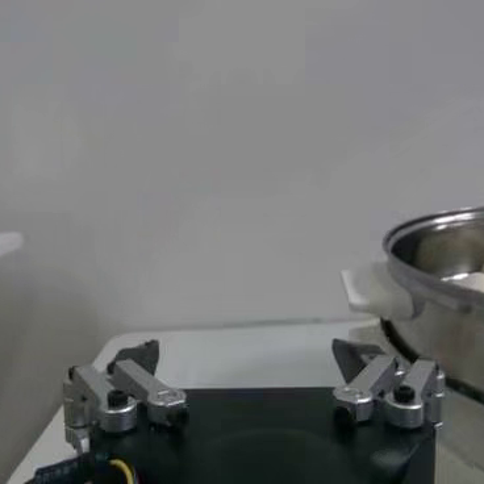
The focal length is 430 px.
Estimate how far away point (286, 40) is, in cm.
62.4
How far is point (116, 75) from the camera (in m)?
0.66
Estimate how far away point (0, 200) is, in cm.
73.1
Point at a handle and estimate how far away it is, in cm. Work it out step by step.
Pixel: (376, 296)
Edge pixels: (349, 301), (402, 288)
Size in pixels = √((402 - 349)² + (301 - 288)²) = 55 px
Actual size ≈ 4.1 cm
Depth = focal length × actual size / size in pixels = 430 × 4.1 / 55 = 32.1 cm
